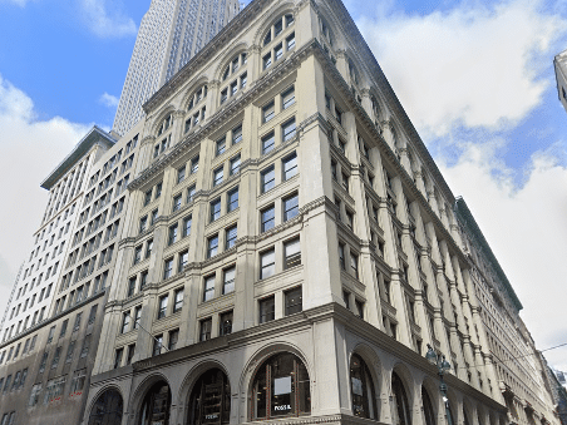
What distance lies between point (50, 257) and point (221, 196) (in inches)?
1472

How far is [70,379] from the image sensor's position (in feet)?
124

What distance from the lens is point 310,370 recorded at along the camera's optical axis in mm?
21711

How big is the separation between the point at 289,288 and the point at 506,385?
43429mm

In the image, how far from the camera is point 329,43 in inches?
1529

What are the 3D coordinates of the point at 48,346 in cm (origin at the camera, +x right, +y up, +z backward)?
(-2503, -1425, -4421)

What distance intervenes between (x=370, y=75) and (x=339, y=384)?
35182 millimetres

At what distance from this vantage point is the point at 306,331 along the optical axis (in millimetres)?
22810

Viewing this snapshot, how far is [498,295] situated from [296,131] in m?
67.2

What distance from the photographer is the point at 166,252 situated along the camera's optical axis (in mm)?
35960

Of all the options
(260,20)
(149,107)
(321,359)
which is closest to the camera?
(321,359)

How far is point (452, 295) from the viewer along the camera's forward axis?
4769 centimetres

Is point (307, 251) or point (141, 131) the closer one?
point (307, 251)

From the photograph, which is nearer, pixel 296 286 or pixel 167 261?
pixel 296 286

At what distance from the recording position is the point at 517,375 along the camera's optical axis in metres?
69.5

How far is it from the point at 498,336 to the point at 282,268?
52902mm

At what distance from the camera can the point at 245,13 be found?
41581 millimetres

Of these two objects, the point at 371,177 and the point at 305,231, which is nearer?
the point at 305,231

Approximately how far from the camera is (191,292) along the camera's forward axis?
101ft

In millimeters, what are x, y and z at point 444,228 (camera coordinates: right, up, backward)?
(19123, -1843, -52890)

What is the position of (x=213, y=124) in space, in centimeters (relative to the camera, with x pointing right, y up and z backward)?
(-640, 806, -3826)

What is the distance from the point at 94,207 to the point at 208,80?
78.3ft

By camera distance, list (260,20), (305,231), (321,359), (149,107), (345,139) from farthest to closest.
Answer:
(149,107), (260,20), (345,139), (305,231), (321,359)
